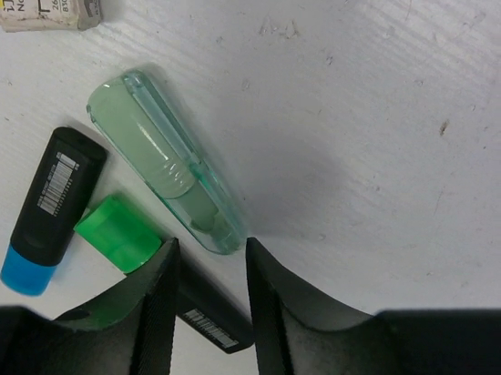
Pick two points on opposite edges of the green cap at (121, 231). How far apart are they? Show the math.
Physical size ~ 2.2 cm
Opposite edges: (102, 252), (136, 217)
Size in pixels = sqrt((136 - 102)**2 + (252 - 217)**2) = 49 px
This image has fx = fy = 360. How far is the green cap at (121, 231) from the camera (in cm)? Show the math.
Distance = focal length * physical size / size in pixels = 360 * 2.2 / 49 = 16.2 cm
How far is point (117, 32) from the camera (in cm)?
12.4
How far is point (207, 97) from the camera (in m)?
0.130
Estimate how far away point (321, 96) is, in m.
0.120
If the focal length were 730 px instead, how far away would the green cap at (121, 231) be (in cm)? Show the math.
Distance = focal length * physical size / size in pixels = 730 * 2.2 / 49 = 32.8 cm
